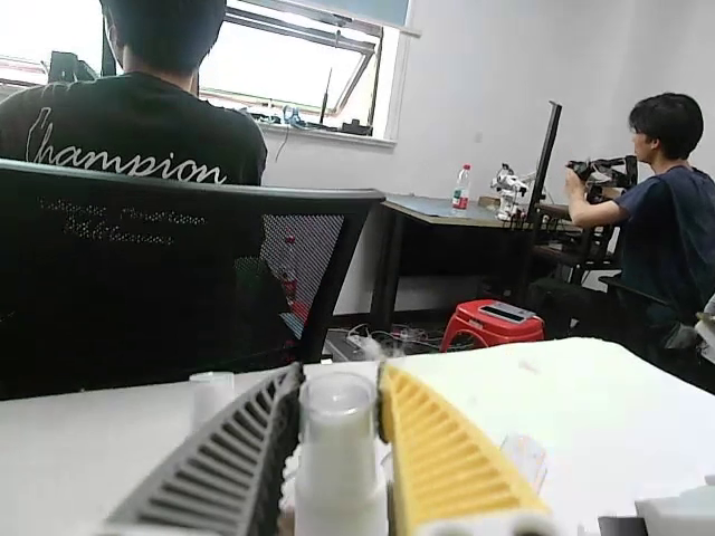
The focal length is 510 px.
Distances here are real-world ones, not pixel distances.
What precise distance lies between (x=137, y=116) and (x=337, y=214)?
307mm

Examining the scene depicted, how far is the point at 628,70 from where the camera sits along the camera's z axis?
109.81 inches

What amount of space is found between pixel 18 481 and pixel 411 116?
2.312 meters

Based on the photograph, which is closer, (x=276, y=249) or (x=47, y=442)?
(x=47, y=442)

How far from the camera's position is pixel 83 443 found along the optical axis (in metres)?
0.398

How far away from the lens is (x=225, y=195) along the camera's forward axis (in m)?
0.516

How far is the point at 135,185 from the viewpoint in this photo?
486 mm

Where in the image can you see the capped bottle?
(335, 458)

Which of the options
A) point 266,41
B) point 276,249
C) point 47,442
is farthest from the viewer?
point 266,41

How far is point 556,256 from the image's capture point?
6.739ft

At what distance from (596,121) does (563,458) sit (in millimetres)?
2863

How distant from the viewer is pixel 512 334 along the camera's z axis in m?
1.763

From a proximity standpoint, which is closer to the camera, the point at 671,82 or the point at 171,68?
the point at 171,68

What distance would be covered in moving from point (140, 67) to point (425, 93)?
6.248 feet

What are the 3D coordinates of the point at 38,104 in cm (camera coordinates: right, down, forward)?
(-38.4, -19.8, 63.4)

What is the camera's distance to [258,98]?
2152mm

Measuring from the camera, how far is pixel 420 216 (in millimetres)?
2006

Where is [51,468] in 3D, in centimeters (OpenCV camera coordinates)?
(-21.4, 14.8, 36.8)
